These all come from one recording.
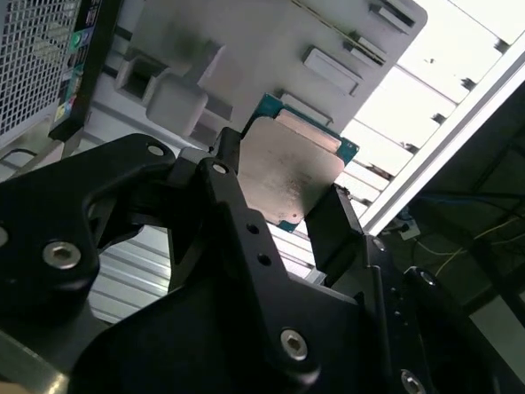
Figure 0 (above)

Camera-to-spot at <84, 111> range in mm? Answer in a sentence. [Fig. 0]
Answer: The range from the camera to the spot at <84, 111> is 337 mm.
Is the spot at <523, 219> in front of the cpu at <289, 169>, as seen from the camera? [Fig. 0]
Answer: No
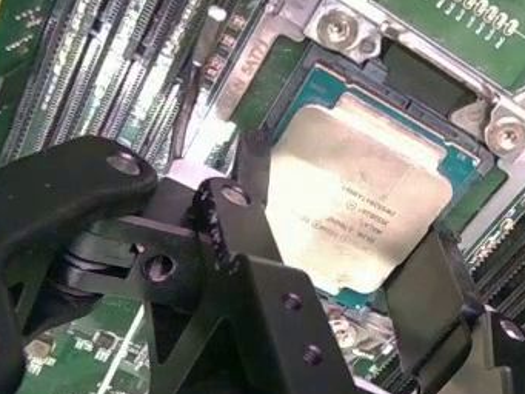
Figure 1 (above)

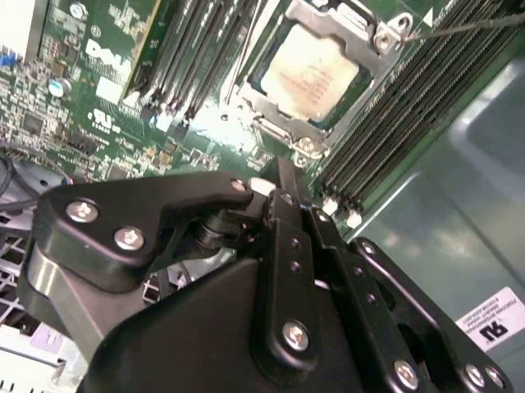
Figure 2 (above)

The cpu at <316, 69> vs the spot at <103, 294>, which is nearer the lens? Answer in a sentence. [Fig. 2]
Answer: When the cpu at <316, 69> and the spot at <103, 294> are compared by distance to the camera, the closer is the spot at <103, 294>.
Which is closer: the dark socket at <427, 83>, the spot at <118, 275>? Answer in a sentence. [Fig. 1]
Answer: Weighing the dark socket at <427, 83> against the spot at <118, 275> for camera distance, the nearer is the spot at <118, 275>.
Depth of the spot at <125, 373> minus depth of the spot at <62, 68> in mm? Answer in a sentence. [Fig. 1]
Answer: The spot at <125, 373> is more remote from the camera than the spot at <62, 68> by 47 mm.
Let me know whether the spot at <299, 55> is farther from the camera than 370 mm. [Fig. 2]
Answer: No
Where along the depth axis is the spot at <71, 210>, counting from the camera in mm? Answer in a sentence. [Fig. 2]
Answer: Seen from the camera, the spot at <71, 210> lies at a depth of 67 mm.
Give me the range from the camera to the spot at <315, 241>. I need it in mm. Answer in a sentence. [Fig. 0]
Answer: The spot at <315, 241> is at a depth of 146 mm.
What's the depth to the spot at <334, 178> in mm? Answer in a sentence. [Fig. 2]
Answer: Relative to the camera, the spot at <334, 178> sits at a depth of 220 mm.
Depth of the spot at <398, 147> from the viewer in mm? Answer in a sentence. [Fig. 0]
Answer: The spot at <398, 147> is at a depth of 375 mm.
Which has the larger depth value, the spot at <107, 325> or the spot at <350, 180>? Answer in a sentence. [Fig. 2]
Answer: Between the spot at <107, 325> and the spot at <350, 180>, the object deeper in the scene is the spot at <350, 180>.
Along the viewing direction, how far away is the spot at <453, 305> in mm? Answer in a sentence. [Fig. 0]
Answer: The camera is separated from the spot at <453, 305> by 104 mm.
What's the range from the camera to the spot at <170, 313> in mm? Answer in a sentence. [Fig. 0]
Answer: The spot at <170, 313> has a depth from the camera of 65 mm.
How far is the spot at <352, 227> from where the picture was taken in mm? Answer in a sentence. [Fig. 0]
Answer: The scene depth at the spot at <352, 227> is 128 mm.
